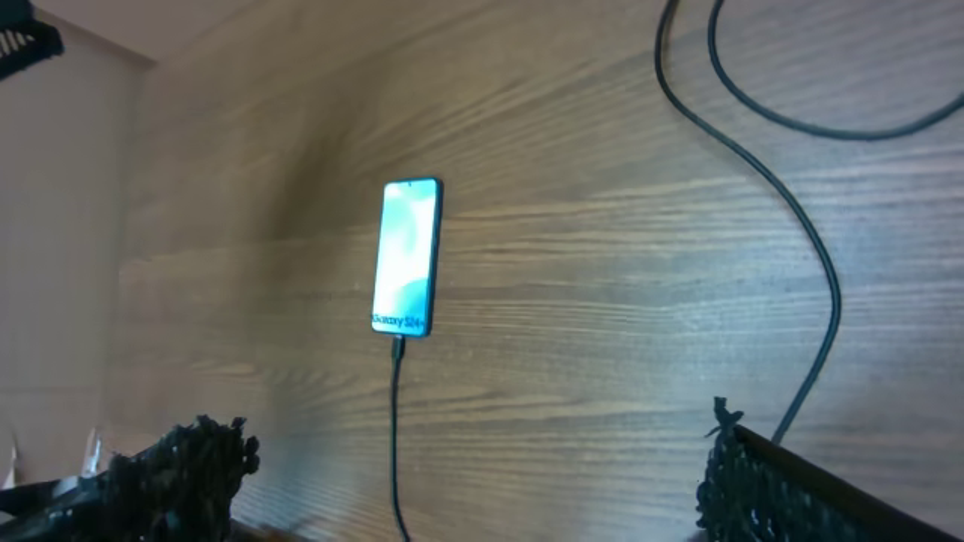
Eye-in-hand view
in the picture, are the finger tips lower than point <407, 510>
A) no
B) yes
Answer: A
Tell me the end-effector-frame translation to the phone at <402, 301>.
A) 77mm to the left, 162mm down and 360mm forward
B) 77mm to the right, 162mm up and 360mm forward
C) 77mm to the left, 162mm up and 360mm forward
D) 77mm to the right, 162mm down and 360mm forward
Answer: A
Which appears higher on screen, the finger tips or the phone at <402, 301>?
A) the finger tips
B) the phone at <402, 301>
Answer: B
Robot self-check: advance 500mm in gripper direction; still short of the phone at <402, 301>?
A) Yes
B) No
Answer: B
